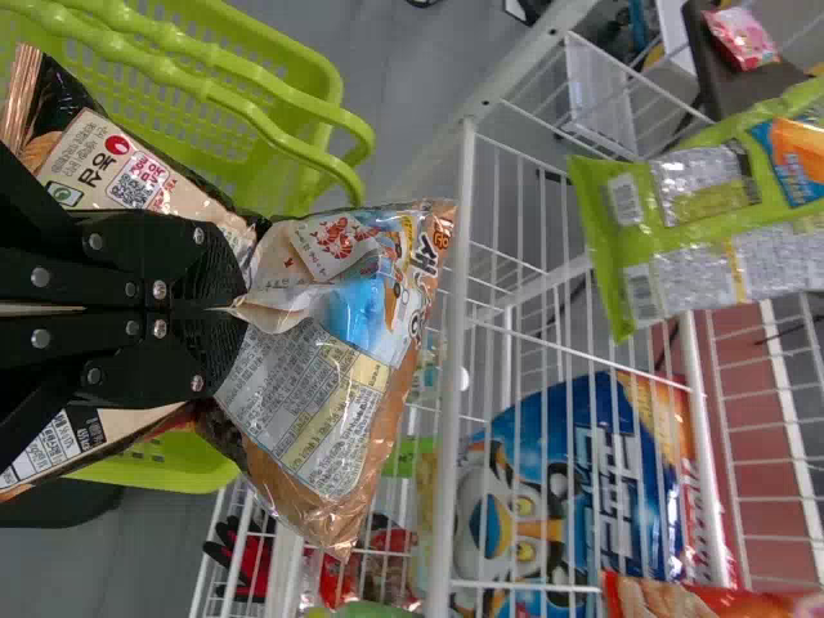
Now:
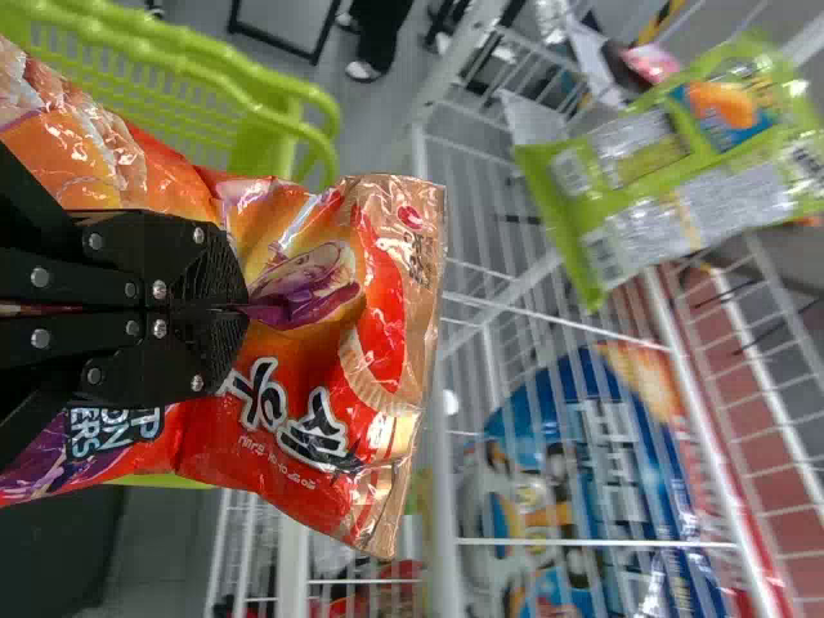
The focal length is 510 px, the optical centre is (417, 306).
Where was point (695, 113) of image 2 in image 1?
[775, 158]
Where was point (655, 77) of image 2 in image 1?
[739, 49]
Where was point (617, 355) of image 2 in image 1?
[637, 388]
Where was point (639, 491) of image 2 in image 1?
[632, 527]
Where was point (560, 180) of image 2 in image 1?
[612, 205]
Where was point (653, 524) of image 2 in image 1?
[641, 562]
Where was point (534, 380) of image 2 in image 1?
[549, 393]
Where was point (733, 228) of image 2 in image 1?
[785, 289]
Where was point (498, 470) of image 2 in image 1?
[499, 475]
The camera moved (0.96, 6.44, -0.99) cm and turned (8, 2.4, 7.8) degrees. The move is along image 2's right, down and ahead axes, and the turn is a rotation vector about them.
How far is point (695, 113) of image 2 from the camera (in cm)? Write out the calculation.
In image 1: (775, 158)
Lens distortion: small
With the camera's turn undone = (775, 158) rotated by (-8, -2.4, -7.8) degrees = (715, 193)
Disparity in y = 193 - 113 = 80 px
Pixels from centre = 193 - 306 = -113 px
Depth = (focal length × move down - pixels from centre × move ahead) / disparity = (510 × 6.44 - (-113) × (-0.99)) / 80 = (3284.4 - 111.87) / 80 = 3172.53 / 80 = 39.7 cm
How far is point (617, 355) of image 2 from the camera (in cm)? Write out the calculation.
In image 1: (637, 388)
Lens distortion: small
With the camera's turn undone = (637, 388) rotated by (-8, -2.4, -7.8) degrees = (632, 431)
Disparity in y = 431 - 355 = 76 px
Pixels from centre = 431 - 306 = 125 px
Depth = (focal length × move down - pixels from centre × move ahead) / disparity = (510 × 6.44 - 125 × (-0.99)) / 76 = (3284.4 - (-123.75)) / 76 = 3408.15 / 76 = 44.8 cm
